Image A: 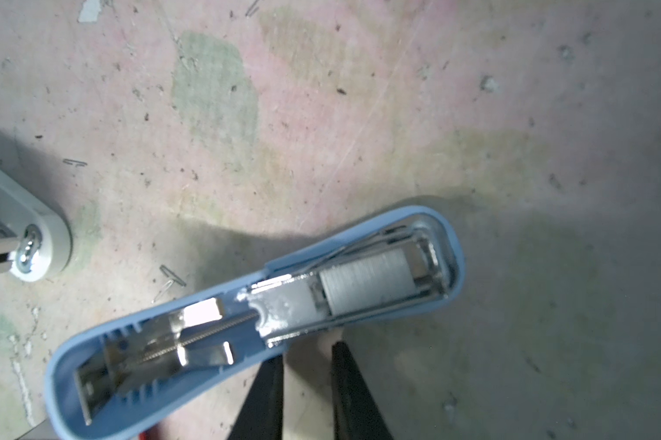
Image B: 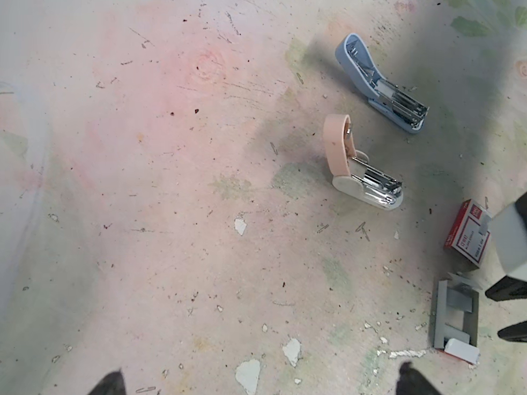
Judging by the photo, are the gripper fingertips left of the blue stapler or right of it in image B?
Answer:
left
